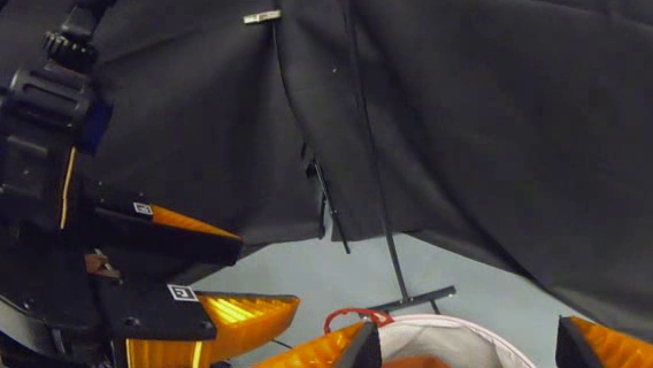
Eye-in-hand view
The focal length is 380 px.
Based on this photo, what's the distance between pixel x=532, y=271 and pixel x=266, y=223?
a) 431.8 centimetres b) 99.2 centimetres c) 264.5 centimetres d) 161.9 centimetres
b
Give me the range from the camera to pixel x=490, y=361.
a) 49.7 centimetres b) 104.9 centimetres c) 11.2 centimetres d) 23.6 centimetres
a
From the camera's point of view, which is nearer: pixel x=532, y=271 or pixel x=259, y=73?
a) pixel x=259, y=73 b) pixel x=532, y=271
b
Could you figure out which of pixel x=199, y=275 and pixel x=412, y=176 is farther away?
a) pixel x=199, y=275 b) pixel x=412, y=176
a
